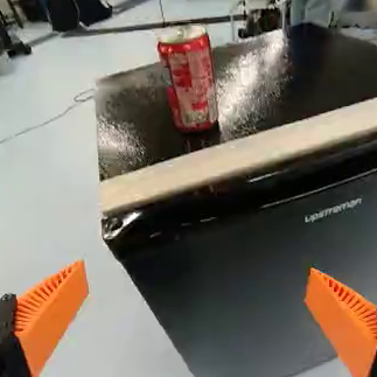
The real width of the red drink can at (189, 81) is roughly 5 centimetres.
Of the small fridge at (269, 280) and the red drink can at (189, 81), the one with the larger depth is the small fridge.
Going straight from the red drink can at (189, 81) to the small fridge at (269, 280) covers 27 centimetres.
